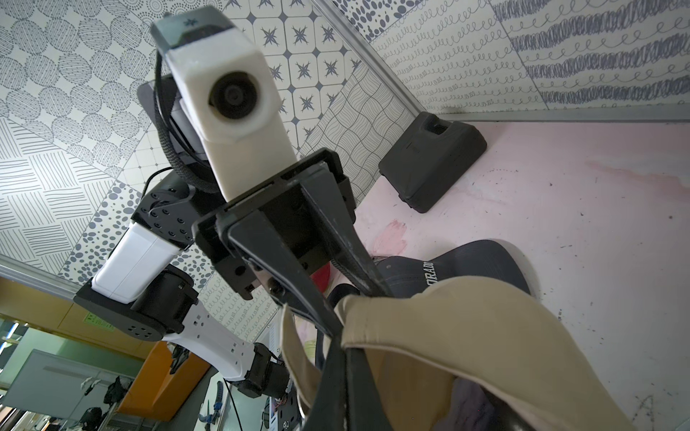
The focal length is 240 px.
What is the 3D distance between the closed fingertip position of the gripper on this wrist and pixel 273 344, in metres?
0.782

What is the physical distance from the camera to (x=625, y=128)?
0.319 metres

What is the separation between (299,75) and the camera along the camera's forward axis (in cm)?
68.7

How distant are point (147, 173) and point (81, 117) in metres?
0.169

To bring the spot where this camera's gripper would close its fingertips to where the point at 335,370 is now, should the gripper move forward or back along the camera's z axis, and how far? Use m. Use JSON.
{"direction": "back", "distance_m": 0.020}

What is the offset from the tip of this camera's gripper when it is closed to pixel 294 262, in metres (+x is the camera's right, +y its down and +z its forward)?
(-0.023, -0.027, 0.021)

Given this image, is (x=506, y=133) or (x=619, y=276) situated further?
(x=506, y=133)

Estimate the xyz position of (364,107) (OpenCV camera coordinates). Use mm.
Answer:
(73, -305, 761)

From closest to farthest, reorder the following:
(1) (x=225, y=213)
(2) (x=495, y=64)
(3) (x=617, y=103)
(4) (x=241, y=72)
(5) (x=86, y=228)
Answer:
(4) (x=241, y=72) < (1) (x=225, y=213) < (3) (x=617, y=103) < (2) (x=495, y=64) < (5) (x=86, y=228)

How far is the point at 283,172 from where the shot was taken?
0.159 m

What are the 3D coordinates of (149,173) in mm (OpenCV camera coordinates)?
(-524, -94, 657)

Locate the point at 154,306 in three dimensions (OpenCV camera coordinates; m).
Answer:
(-0.286, 0.136, 0.368)

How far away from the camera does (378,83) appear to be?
0.752 meters

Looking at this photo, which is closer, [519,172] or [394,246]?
[519,172]

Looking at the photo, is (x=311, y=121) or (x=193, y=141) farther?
(x=311, y=121)

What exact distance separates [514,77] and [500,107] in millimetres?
100

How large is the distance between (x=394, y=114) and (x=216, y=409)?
1.076 m

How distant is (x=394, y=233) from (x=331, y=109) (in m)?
0.405

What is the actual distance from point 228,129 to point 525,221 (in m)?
0.411

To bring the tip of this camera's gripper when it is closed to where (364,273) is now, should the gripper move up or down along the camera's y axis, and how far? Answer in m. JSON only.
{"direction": "up", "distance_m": 0.023}

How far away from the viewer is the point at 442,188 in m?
0.509

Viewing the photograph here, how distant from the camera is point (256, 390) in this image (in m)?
0.540

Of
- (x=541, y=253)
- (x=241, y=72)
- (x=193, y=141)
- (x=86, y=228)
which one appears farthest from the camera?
(x=86, y=228)

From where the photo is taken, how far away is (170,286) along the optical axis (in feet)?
1.294

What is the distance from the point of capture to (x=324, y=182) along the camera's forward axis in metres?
0.144

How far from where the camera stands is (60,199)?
620mm

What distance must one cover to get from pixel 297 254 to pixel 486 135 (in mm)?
514
